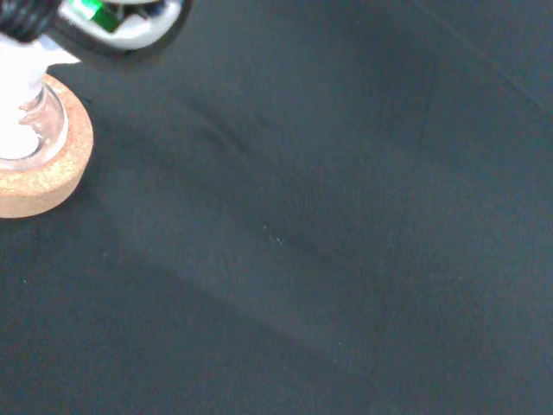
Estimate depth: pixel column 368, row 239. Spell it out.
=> forty-one centimetres
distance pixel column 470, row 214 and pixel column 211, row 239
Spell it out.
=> twenty-six centimetres
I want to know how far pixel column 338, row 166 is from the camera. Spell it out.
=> forty-two centimetres
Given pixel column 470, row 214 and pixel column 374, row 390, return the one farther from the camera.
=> pixel column 470, row 214
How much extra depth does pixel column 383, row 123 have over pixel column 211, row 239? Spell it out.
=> thirteen centimetres
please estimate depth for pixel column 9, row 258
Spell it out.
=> twenty-eight centimetres
